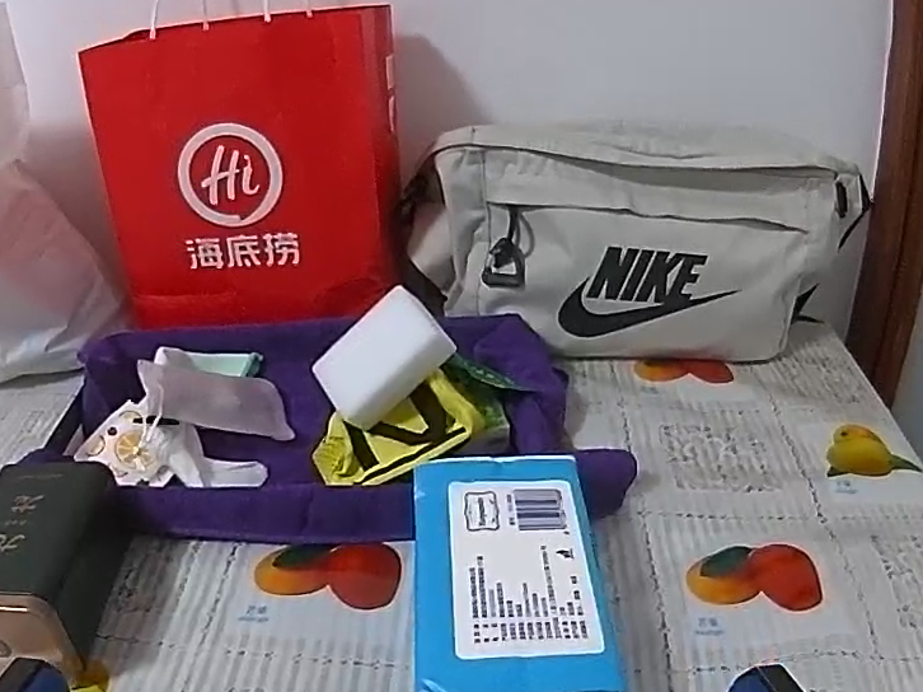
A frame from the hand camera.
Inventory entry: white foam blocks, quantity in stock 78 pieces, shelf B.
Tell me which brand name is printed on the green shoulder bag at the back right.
The bag is off-white, and it says NIKE.
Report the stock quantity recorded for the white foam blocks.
The recorded stock of white foam blocks is 78 pieces.
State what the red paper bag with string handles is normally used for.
It is normally used for carrying purchases or takeaway food.
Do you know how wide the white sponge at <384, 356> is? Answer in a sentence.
Width-wise, the white sponge at <384, 356> comes in at 5.8 cm.
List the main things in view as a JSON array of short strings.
["red paper bag", "off-white Nike bag", "purple fabric tray", "white block", "yellow and black packet", "blue package with barcode", "dark green box", "fruit-print tablecloth", "white plastic bag"]
